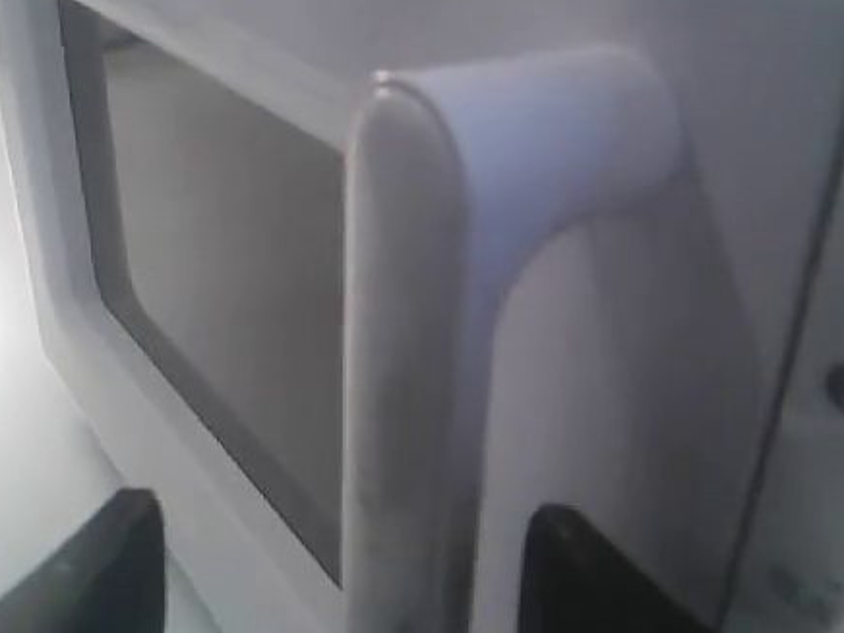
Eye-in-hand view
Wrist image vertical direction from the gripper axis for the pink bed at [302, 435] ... Not in frame.
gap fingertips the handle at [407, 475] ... 0.02 m.
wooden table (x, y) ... No wooden table visible.
